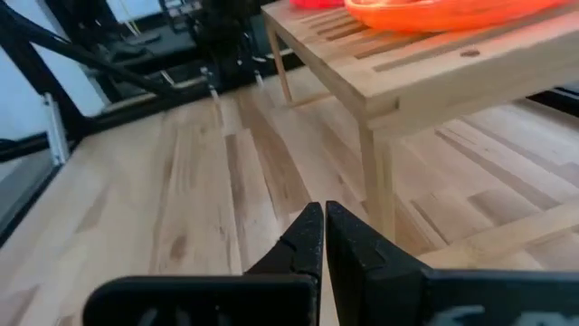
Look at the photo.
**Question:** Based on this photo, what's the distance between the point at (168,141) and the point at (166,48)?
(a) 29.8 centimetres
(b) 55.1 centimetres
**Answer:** b

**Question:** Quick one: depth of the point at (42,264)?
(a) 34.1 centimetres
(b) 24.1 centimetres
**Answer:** a

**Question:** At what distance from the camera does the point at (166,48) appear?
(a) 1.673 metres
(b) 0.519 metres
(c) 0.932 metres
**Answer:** c

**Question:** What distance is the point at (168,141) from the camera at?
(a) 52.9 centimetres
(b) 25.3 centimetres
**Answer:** a

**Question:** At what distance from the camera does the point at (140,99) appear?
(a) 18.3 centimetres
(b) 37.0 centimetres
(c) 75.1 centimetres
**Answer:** c

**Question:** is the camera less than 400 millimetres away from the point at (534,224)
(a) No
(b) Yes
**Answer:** b

